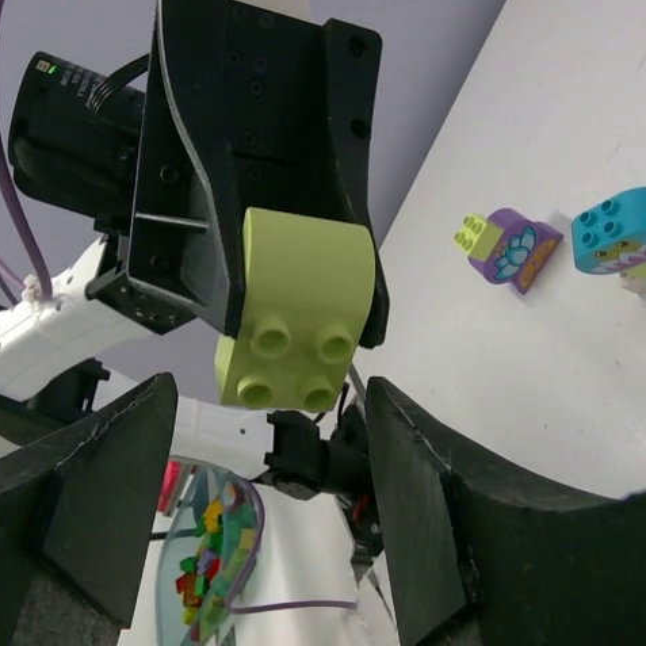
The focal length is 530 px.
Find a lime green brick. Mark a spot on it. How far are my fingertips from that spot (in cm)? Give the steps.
Where the fingertips would meet: at (269, 384), depth ≈ 14.9 cm
Lime green brick: at (309, 267), depth ≈ 12.7 cm
Forward = object depth - fingertip depth = 12.7 - 14.9 = -2.2 cm
Right of the fingertips ≈ 1.0 cm
Down from the fingertips ≈ -3.1 cm
Straight-line distance = sqrt(forward^2 + right^2 + down^2) = sqrt((-2.2)^2 + 1.0^2 + (-3.1)^2) = 3.9 cm
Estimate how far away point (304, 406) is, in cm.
13.9
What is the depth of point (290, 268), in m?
0.126
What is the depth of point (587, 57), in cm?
49.2
